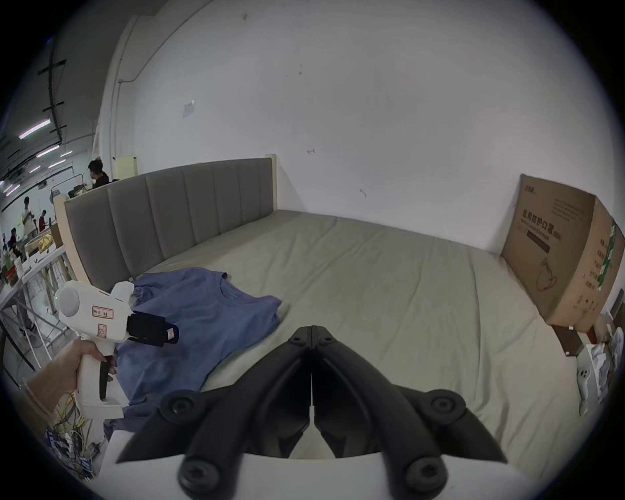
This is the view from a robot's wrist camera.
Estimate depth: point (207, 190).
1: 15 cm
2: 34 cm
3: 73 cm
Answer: 3
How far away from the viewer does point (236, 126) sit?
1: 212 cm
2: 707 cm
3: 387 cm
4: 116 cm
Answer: 4
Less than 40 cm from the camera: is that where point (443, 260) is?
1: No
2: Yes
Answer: 1
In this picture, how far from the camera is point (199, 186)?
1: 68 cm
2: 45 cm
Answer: 1
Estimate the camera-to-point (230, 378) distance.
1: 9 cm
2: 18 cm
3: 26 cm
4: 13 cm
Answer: 3
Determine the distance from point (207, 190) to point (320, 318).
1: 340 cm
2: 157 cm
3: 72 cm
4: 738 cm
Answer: 3
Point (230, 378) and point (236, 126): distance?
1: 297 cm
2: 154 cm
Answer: 2
